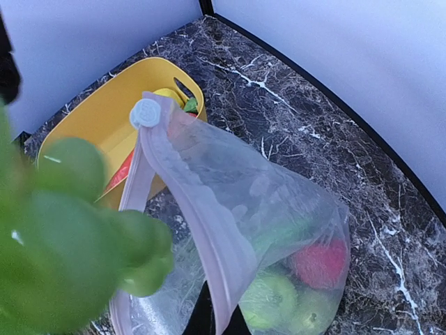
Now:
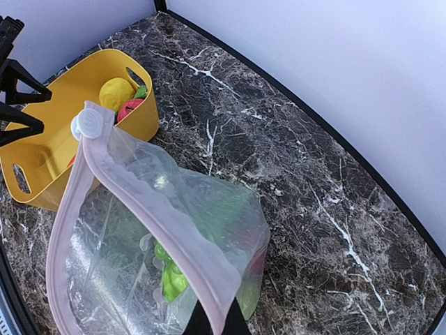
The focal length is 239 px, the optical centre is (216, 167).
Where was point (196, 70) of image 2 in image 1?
[249, 81]
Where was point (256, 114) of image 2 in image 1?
[314, 133]
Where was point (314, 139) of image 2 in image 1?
[374, 162]
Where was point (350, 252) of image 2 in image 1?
[401, 288]
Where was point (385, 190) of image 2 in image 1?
[441, 220]
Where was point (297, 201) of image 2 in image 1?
[353, 232]
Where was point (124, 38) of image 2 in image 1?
[170, 43]
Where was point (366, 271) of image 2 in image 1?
[414, 308]
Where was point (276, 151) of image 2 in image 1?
[334, 175]
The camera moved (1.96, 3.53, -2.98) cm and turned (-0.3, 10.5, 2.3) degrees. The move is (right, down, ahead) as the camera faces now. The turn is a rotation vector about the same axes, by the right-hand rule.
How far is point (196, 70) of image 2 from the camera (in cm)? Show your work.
Same point in image 1: (249, 81)
Lens distortion: too large to triangulate
Depth by eye ≈ 51.9 cm
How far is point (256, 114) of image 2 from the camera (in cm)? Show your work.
Same point in image 1: (314, 133)
Lens distortion: too large to triangulate
Depth by eye ≈ 46.5 cm
